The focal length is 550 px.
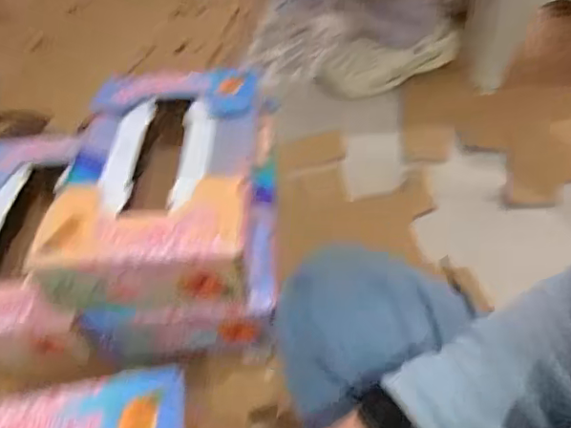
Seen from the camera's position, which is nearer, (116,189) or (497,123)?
(116,189)

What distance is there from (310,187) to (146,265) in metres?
0.421

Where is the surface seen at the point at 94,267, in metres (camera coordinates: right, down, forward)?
(-0.222, 0.062, 0.641)

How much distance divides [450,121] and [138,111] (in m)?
0.587

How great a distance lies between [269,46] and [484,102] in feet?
1.765

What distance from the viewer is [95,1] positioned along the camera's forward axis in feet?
4.612

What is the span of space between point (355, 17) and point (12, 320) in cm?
93.9

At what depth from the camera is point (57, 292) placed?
2.164 feet

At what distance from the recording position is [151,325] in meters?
0.709

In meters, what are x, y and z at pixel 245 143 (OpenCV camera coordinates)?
(-0.064, -0.113, 0.890)

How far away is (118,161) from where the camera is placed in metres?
0.891

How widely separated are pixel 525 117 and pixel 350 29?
0.443 meters

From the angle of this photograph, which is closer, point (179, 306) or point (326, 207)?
point (179, 306)

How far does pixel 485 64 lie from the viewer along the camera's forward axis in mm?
1198

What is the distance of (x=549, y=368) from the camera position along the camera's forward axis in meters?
0.365

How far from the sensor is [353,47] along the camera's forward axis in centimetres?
112.3

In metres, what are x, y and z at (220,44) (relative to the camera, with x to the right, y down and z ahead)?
(-0.152, -0.395, 1.291)

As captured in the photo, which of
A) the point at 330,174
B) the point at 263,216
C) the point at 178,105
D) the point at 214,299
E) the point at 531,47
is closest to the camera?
the point at 214,299

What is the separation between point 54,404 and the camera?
0.520m

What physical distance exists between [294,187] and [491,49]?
1.845ft

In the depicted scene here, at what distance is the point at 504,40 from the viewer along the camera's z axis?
1.177 m

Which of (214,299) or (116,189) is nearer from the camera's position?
(214,299)

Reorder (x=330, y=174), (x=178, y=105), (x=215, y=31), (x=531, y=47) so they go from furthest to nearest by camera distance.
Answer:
(x=215, y=31) → (x=531, y=47) → (x=330, y=174) → (x=178, y=105)
